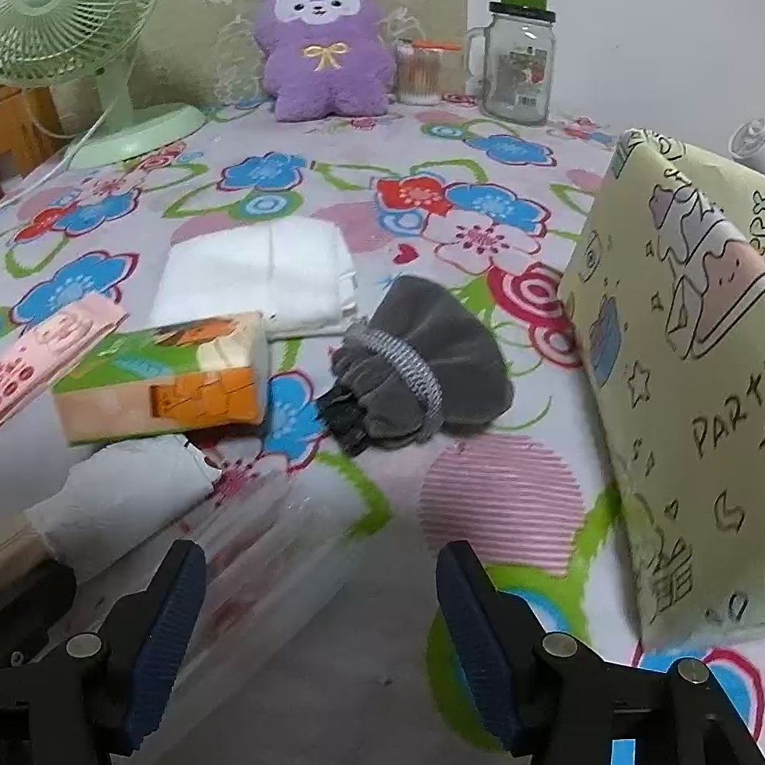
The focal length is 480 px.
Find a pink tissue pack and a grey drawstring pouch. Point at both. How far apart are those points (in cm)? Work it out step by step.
Pink tissue pack: pixel (4, 385), depth: about 19.5 cm
Grey drawstring pouch: pixel (416, 371), depth: about 13.9 cm
Difference in the image plane: about 18.0 cm
Depth difference = 19.5 - 13.9 = 5.6 cm
Distance = sqrt(difference in the image plane^2 + depth difference^2) = sqrt(18.0^2 + 5.6^2) = 18.9 cm
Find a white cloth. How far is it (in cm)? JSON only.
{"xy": [286, 268], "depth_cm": 20.2}
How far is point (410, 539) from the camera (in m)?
0.145
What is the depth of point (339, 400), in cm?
15.4
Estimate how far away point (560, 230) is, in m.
0.256
